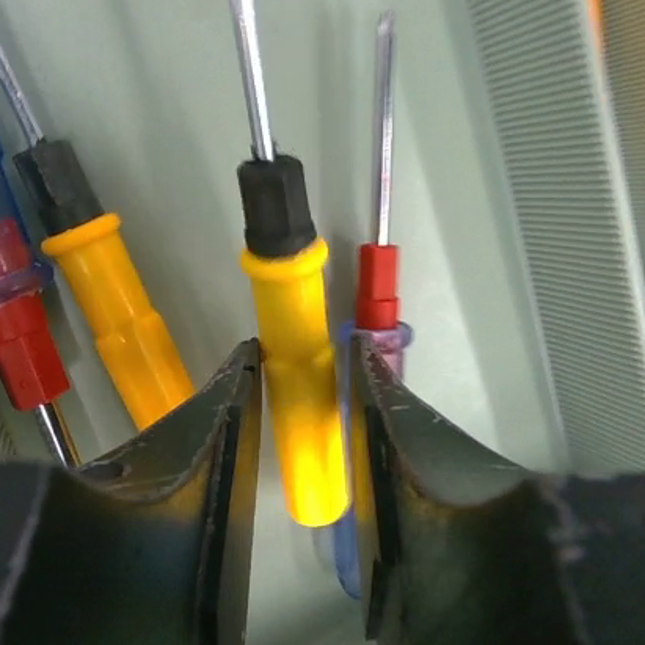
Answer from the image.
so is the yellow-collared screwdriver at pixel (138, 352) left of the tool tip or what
Yes

